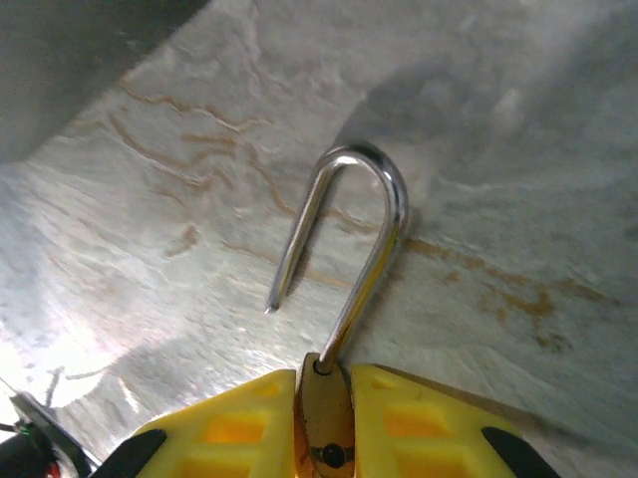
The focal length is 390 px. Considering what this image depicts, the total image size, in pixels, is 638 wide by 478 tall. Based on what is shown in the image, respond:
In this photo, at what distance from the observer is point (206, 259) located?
12.2cm

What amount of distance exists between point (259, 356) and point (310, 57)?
0.087 meters

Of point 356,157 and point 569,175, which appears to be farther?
point 356,157

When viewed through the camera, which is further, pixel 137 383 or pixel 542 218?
pixel 137 383

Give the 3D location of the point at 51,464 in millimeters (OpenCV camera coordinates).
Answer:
(-278, 233, 399)

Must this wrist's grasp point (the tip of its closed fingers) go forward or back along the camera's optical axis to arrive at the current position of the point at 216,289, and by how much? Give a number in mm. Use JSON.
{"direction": "forward", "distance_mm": 31}

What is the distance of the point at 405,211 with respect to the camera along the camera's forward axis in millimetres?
75

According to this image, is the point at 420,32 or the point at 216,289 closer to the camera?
the point at 420,32

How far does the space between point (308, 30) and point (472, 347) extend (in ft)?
0.227

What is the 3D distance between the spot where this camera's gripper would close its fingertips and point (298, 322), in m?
0.019

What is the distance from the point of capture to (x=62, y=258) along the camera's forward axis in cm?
20.7

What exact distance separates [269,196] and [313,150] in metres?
0.019

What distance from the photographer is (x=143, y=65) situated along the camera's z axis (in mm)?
110

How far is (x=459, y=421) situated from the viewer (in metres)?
0.066

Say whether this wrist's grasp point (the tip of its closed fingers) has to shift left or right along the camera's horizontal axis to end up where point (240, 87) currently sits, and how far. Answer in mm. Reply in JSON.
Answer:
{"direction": "left", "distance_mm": 20}

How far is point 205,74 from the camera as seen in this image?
9.6 centimetres

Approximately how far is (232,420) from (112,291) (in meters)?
0.134

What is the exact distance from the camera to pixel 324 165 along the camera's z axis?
3.26 inches

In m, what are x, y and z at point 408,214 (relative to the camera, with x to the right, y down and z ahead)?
(0.017, -0.005, 0.075)

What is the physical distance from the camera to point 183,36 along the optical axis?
0.096 metres

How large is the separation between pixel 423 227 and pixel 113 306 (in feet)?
0.542

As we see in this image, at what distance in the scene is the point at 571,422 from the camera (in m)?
0.068

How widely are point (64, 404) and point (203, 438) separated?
1.131 feet

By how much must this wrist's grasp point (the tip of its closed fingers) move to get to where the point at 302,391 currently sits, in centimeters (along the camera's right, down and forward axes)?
(-0.5, 0.0, -0.2)

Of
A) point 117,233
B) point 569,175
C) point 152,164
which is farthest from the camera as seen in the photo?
point 117,233

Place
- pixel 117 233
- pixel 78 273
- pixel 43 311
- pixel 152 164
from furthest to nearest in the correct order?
1. pixel 43 311
2. pixel 78 273
3. pixel 117 233
4. pixel 152 164

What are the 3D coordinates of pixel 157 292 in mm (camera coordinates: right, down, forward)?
(-63, 20, 150)
